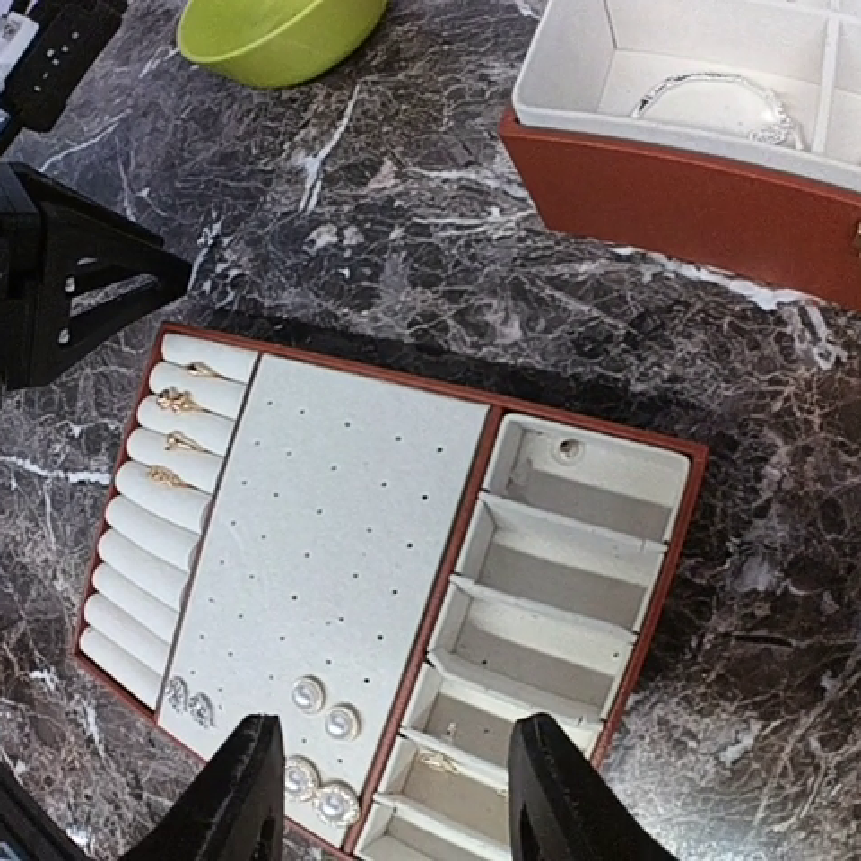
(1) the move, not forward, that aims the claw at the lime-green bowl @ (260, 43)?
a) right by 56 millimeters and down by 139 millimeters
b) left by 56 millimeters and up by 139 millimeters
c) right by 56 millimeters and up by 139 millimeters
d) left by 56 millimeters and down by 139 millimeters
Solution: b) left by 56 millimeters and up by 139 millimeters
(2) Straight-line distance, gripper fingertips to the cream-lined red-brown tray @ (397, 564)?
a) 84 millimeters
b) 319 millimeters
c) 164 millimeters
d) 43 millimeters
Solution: a) 84 millimeters
(3) how far forward along the gripper's axis is the lime-green bowl relative to the finger tips
a) 202 millimeters
b) 728 millimeters
c) 383 millimeters
d) 106 millimeters
Solution: a) 202 millimeters
